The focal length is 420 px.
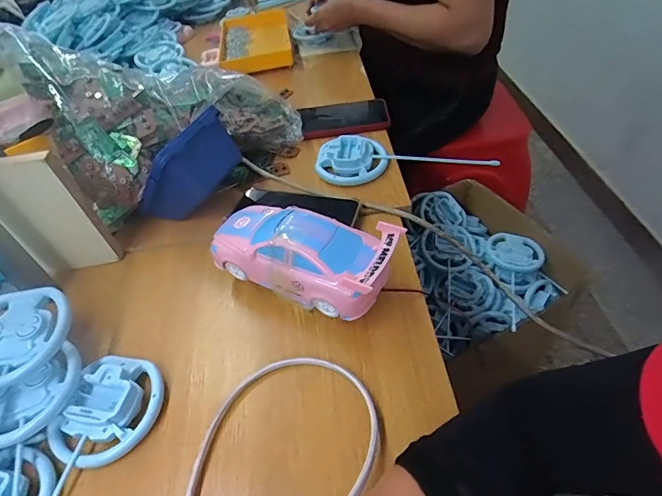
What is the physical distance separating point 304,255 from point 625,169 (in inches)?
40.18

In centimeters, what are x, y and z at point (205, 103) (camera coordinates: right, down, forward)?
(-17.6, -20.3, 59.6)

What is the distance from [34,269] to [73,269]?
0.06 meters

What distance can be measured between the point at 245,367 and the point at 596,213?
1.04 metres

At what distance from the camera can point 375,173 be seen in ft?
1.93

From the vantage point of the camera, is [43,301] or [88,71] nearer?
[43,301]

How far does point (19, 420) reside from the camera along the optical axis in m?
0.38

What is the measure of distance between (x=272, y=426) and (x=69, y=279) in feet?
1.12

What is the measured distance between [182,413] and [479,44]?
70.8 cm

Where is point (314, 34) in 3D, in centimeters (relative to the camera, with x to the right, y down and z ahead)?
(-3.6, -44.9, 89.3)

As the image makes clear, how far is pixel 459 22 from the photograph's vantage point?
0.70 metres

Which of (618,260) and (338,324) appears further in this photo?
(618,260)

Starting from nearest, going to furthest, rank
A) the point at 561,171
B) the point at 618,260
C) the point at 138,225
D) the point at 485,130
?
the point at 138,225, the point at 485,130, the point at 618,260, the point at 561,171

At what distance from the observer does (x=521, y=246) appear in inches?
30.73

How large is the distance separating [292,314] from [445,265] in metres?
0.40

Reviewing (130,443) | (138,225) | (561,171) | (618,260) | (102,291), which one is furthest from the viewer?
(561,171)

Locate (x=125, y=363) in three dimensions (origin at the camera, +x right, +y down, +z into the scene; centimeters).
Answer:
(-20.5, 11.5, 42.1)

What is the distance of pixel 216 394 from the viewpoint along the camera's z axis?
1.337ft

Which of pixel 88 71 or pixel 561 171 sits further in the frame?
pixel 561 171

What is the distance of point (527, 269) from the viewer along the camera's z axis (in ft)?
2.46

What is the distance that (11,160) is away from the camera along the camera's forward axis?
1.407ft

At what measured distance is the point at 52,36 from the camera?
0.89 metres

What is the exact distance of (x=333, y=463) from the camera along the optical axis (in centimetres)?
35.6
